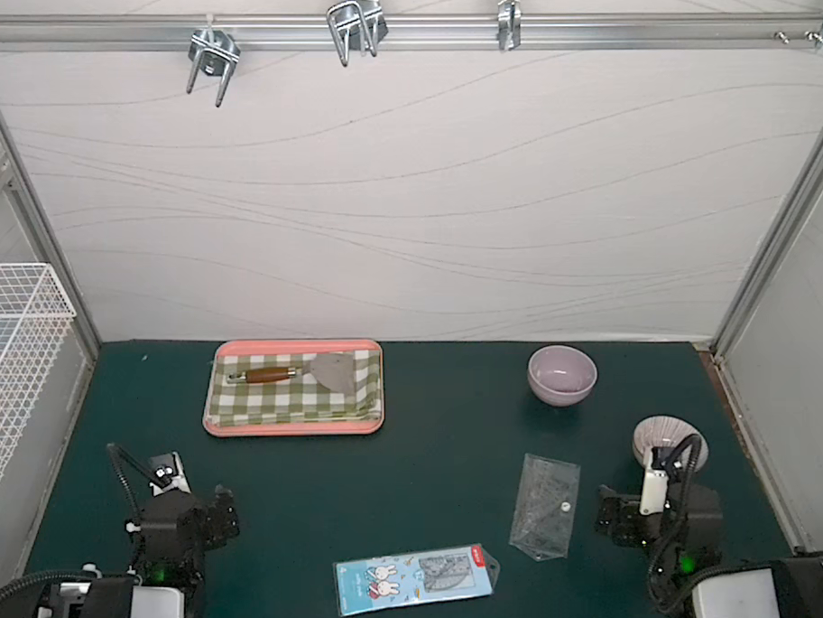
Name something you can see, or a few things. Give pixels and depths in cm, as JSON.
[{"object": "small metal bracket", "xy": [509, 32], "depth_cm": 79.4}]
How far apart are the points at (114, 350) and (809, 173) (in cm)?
118.3
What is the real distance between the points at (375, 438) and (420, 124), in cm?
48.7
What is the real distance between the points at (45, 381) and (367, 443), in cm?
51.5
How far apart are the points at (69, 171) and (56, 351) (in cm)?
36.1
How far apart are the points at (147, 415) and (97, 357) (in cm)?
19.6
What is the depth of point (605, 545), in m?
0.915
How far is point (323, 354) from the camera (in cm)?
119.9
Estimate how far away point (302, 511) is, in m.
1.078
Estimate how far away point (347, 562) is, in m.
0.955
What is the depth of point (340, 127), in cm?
94.7
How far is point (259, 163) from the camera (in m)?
0.989
